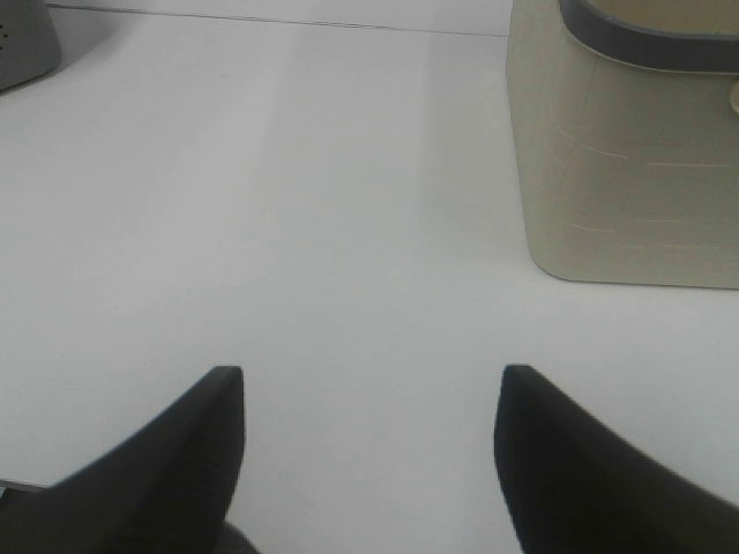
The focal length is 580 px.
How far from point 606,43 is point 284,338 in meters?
0.275

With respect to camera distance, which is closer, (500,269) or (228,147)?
(500,269)

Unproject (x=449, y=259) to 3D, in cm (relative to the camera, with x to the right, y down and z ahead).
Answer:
(6.4, 0.2, 46.2)

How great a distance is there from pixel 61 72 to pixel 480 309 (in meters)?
0.532

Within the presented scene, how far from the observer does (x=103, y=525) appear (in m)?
0.064

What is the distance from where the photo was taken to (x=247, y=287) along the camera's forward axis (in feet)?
1.467

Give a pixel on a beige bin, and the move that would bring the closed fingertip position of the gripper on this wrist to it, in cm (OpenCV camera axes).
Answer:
(624, 150), offset (14.7, -9.3, 21.6)

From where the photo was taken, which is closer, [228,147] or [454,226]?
[454,226]

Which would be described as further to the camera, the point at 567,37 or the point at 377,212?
the point at 377,212

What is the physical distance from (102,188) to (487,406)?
14.98 inches

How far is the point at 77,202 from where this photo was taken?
0.509m

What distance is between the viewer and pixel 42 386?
15.51 inches

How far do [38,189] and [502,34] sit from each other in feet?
1.707

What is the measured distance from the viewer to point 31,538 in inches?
2.42

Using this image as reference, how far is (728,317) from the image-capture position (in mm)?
420

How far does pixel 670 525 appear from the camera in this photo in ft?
0.215

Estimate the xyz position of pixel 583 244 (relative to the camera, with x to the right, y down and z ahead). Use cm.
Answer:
(15.0, -0.9, 40.7)

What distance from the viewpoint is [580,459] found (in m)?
0.083
